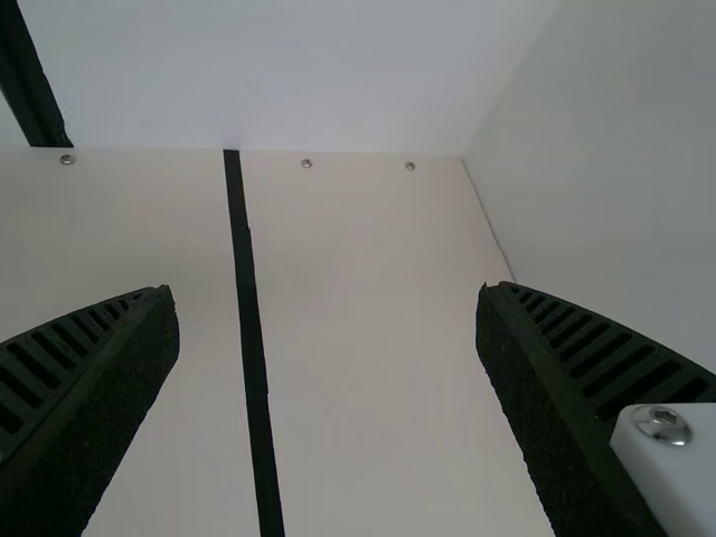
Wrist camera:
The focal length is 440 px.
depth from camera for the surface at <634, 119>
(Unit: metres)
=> 0.376 m
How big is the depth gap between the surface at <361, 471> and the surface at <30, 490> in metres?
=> 0.315 m
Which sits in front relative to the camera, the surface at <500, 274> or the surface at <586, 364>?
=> the surface at <586, 364>
